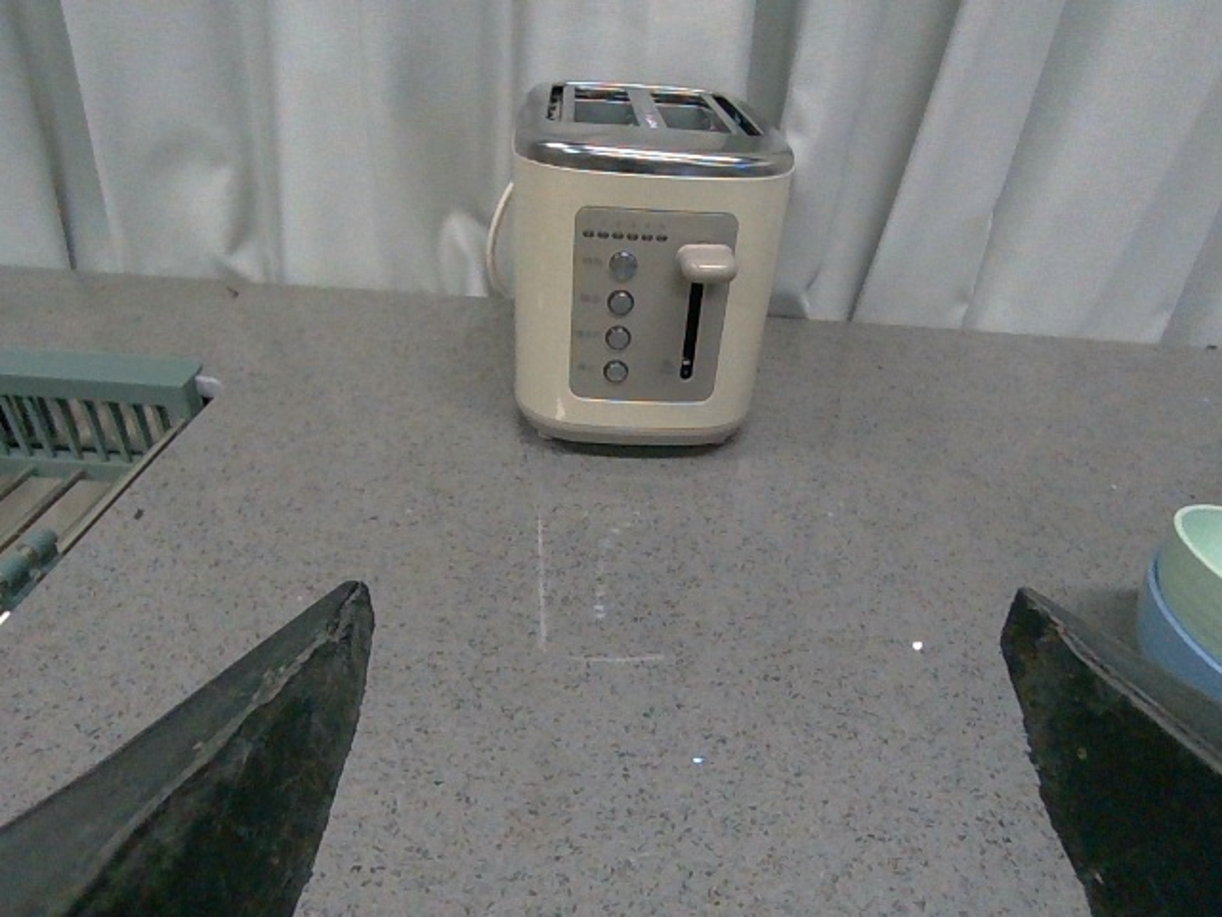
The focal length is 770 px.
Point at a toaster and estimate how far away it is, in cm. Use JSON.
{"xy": [652, 190], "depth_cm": 39.1}
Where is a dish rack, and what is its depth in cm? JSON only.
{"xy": [86, 419], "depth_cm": 55.8}
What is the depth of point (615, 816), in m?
0.279
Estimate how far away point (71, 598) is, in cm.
35.9
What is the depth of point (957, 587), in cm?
40.2
